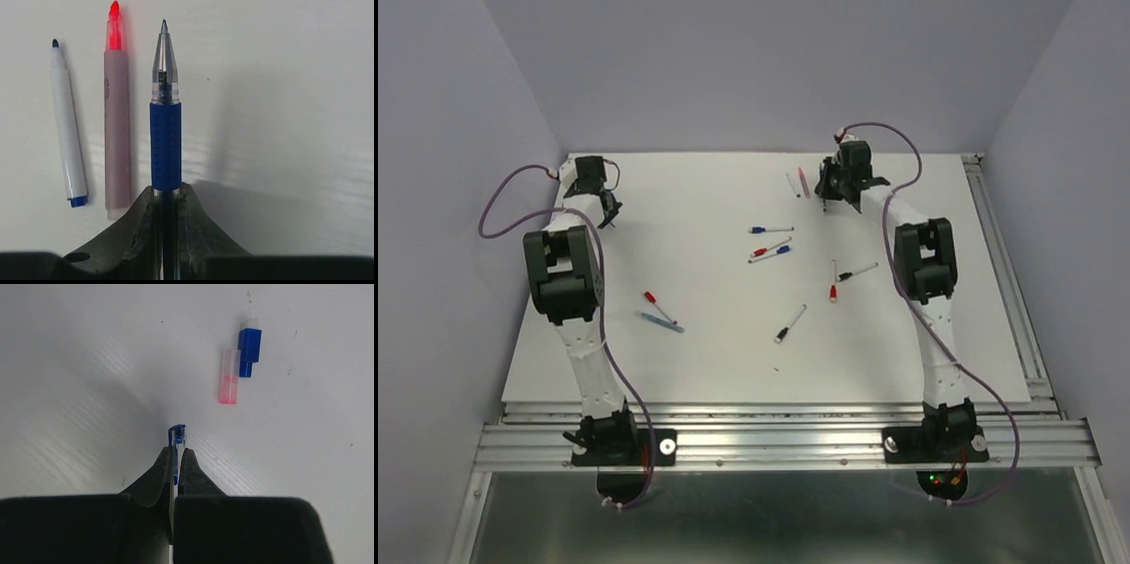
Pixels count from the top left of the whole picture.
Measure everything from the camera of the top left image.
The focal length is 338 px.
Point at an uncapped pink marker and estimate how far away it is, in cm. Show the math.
Pixel: (116, 121)
Edge pixels: (105, 110), (129, 110)
Size in pixels = 129 − 105 = 24 px
True size ≈ 1.2 cm
Distance = focal length × true size / size in pixels = 338 × 1.2 / 24 = 16.9 cm
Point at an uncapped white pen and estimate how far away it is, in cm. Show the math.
Pixel: (68, 125)
Edge pixels: (53, 40), (79, 206)
Size in pixels = √((79 − 53)² + (206 − 40)²) = 168 px
True size ≈ 8.7 cm
Distance = focal length × true size / size in pixels = 338 × 8.7 / 168 = 17.5 cm
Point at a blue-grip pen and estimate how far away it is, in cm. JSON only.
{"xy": [165, 133], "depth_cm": 11.2}
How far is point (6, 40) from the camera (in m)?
0.19
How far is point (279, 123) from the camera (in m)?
0.14
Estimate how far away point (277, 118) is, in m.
0.14
